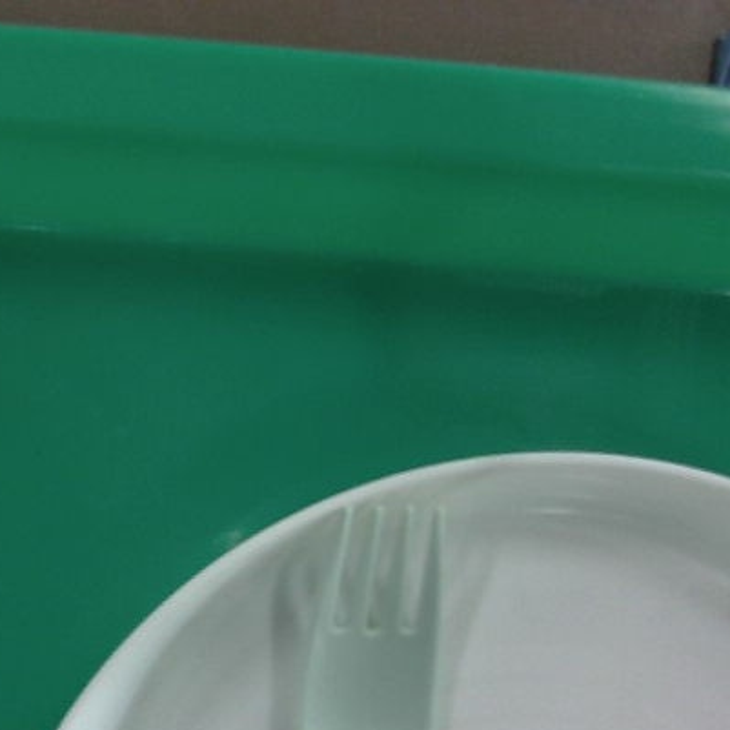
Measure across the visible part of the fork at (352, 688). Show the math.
Real span ≈ 2.3 cm
Endpoints: (306, 685), (433, 694)
Span in the image = √((433 - 306)² + (694 - 685)²) = 127 px
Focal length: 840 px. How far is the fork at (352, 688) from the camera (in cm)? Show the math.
Distance from the camera = focal length × real span / span in the image = 840 × 2.3 / 127 = 15.2 cm
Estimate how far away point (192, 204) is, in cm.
14.1
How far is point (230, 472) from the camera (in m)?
0.157
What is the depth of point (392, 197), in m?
0.134
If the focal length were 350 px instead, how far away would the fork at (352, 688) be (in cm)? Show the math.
Distance from the camera = focal length × real span / span in the image = 350 × 2.3 / 127 = 6.3 cm
